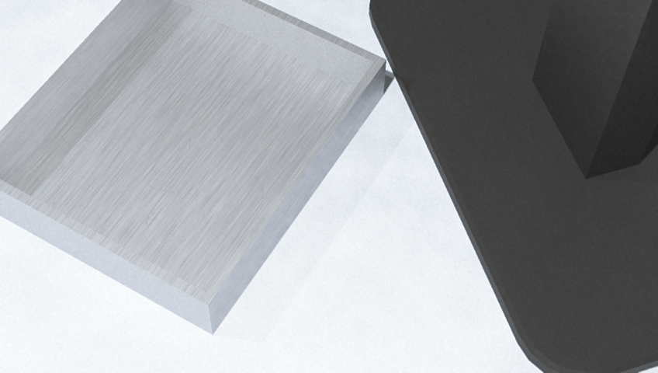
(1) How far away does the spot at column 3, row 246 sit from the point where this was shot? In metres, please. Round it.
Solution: ~0.47m
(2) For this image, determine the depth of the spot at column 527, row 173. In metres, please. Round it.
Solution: ~0.48m
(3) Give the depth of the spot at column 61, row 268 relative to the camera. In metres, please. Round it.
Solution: ~0.46m
